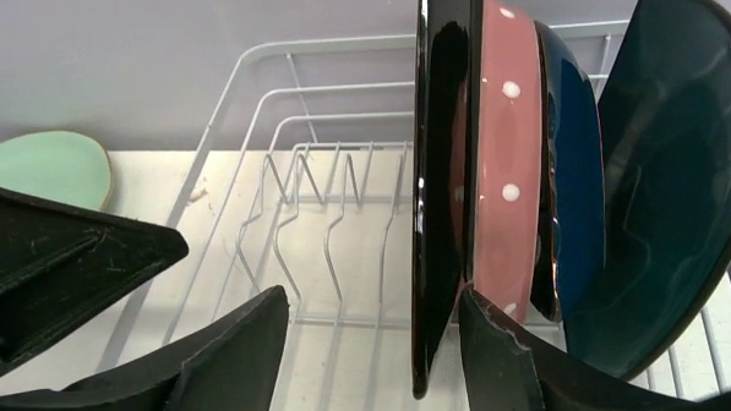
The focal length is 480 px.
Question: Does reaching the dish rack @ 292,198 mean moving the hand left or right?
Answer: left

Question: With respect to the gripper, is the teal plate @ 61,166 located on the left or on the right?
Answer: left

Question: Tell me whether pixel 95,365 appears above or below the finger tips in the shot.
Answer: below

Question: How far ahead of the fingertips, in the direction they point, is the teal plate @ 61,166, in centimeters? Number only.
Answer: 26.5

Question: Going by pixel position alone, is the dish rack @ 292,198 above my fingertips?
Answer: yes

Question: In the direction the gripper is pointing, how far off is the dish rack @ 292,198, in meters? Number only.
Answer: 0.212

